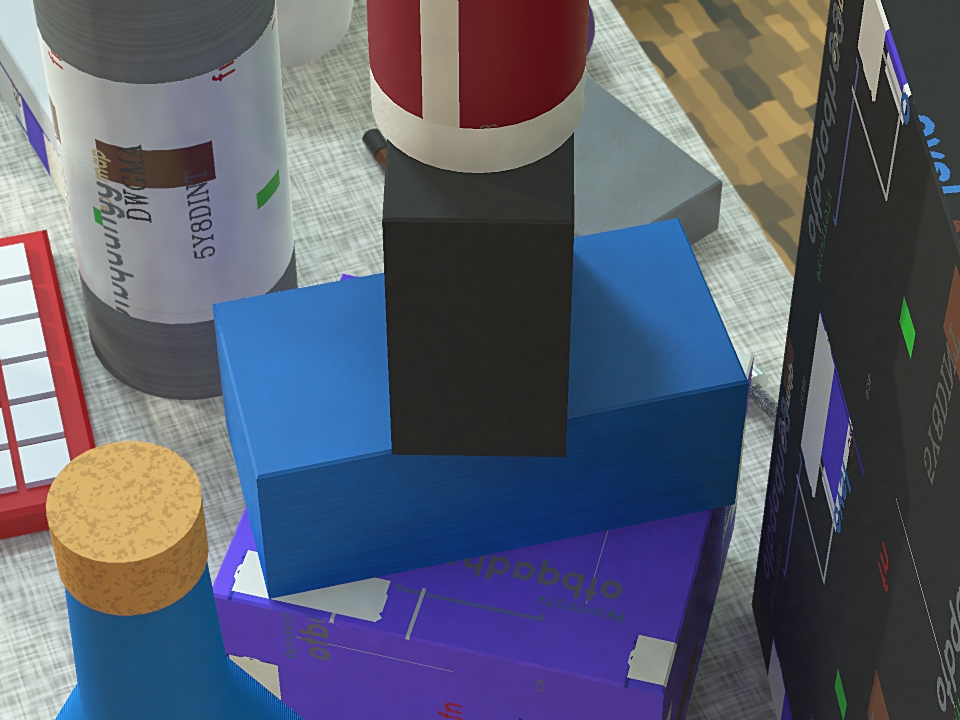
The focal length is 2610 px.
<question>Depth reading at pixel (12, 249)?</question>
<answer>0.943 m</answer>
<question>Where along the depth axis is the box at (447, 508), counting from the camera?</question>
<answer>0.727 m</answer>
<question>0.5 m — is pixel (261, 153) closer than that to the camera?</question>
<answer>no</answer>
<question>Which one is less deep in the scene, pixel (146, 260) or pixel (140, 577)?</question>
<answer>pixel (140, 577)</answer>
<question>Would you say pixel (39, 71) sits under 1.3 m away from the camera?</question>
<answer>yes</answer>
<question>What's the camera's distance to pixel (35, 167)?</question>
<answer>0.995 m</answer>
<question>Compute the depth of pixel (697, 121) in camera coordinates.</question>
<answer>2.358 m</answer>
<question>Please estimate how far pixel (35, 167) lies from the box at (447, 508).</question>
<answer>0.333 m</answer>
